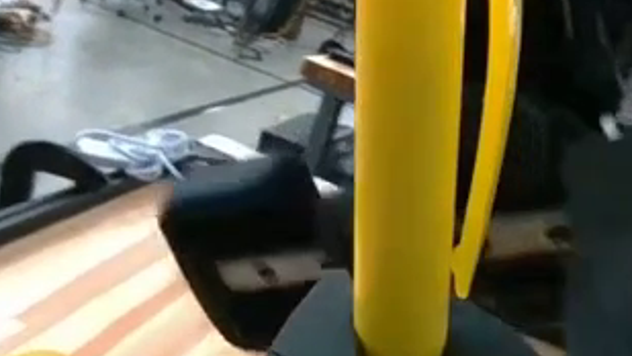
(1) what's the real distance the spot at (440, 179) to the spot at (332, 138)
Give it in centimetres. Number only.
Solution: 186.4
(2) Taking 100 cm as the threshold, is the spot at (187, 303) beyond it from the camera? Yes or no?
Solution: no
(3) Say the depth of the spot at (422, 68). Give it in centimetres. Number only.
Solution: 7.0
(4) Please tell me the depth of the spot at (164, 316) as seen from the camera. Give it in centimetres. Number only.
Solution: 53.5
(5) Guess how far the spot at (199, 25) is from the lens. Give it in centimetres. Number only.
Solution: 549.5
(6) In three-dimensional space, how far apart are the spot at (199, 179) and the spot at (164, 316) (centimetres)? Number only.
Solution: 37.3
